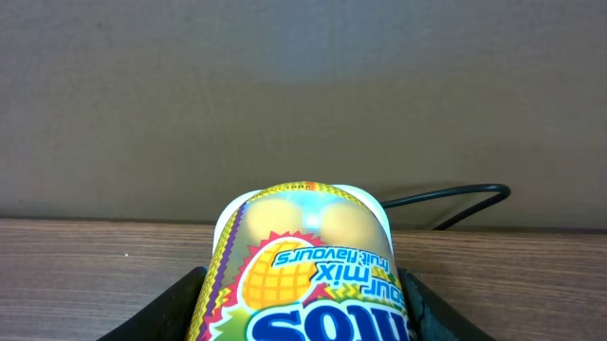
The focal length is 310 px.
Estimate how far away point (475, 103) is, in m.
0.171
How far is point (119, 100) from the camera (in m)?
0.203
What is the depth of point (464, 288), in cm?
20.6
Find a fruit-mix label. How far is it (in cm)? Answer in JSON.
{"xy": [302, 284], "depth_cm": 6.9}
